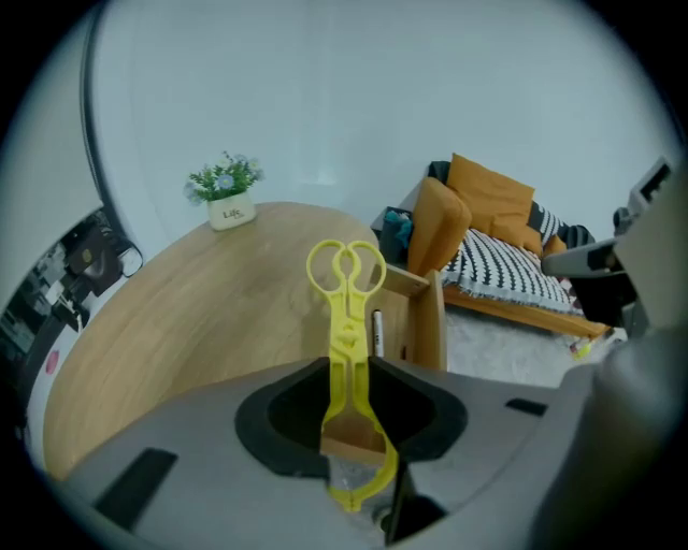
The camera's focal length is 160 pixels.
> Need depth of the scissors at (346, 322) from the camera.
About 12.0 cm.
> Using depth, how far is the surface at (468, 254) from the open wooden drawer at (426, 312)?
About 37.5 cm.
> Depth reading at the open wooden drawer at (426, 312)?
About 32.4 cm.
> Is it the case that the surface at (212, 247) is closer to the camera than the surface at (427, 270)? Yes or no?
Yes.
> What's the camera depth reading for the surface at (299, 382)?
About 6.7 cm.
